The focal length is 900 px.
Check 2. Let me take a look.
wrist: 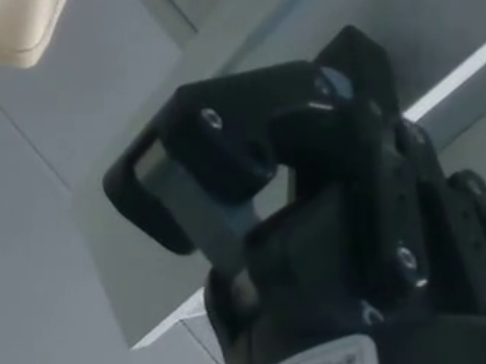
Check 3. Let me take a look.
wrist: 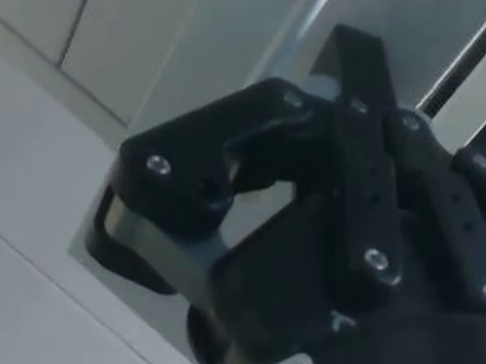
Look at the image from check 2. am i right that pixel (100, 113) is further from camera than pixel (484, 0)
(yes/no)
yes
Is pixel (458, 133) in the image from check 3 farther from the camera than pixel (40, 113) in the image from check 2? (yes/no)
no
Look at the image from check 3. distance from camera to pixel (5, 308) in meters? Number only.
1.21
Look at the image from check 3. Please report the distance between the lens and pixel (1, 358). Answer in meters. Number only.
1.18
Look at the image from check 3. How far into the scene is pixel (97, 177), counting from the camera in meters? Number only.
1.29
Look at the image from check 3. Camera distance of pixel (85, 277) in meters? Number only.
1.24
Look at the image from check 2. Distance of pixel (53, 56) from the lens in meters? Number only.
1.35
